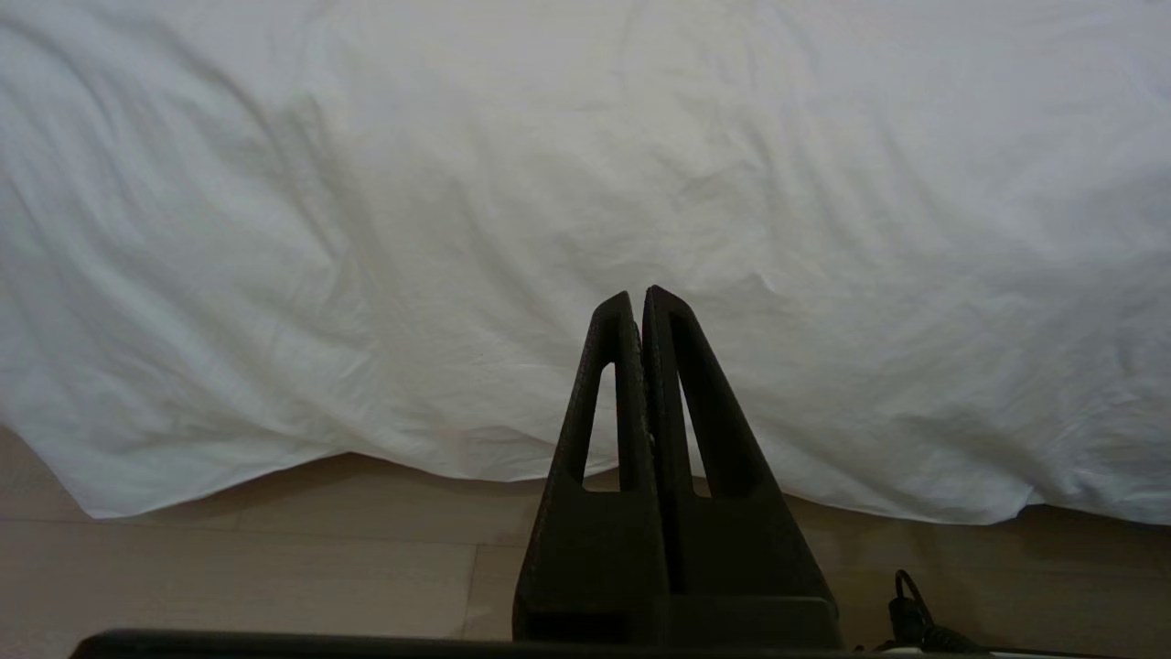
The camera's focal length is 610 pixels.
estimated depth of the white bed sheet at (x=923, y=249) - 38.4 centimetres.
